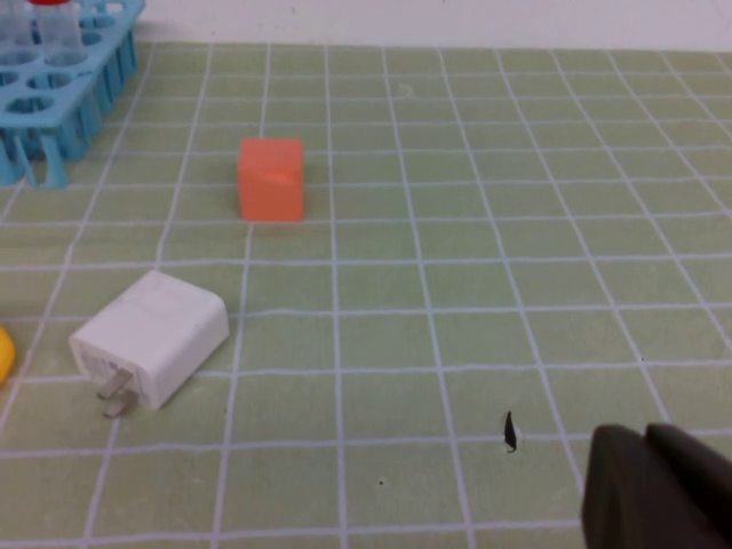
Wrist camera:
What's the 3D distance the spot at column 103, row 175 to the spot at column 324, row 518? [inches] approx. 12 inches
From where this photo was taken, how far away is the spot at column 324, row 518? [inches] approx. 11 inches
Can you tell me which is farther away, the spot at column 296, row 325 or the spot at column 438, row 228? the spot at column 438, row 228
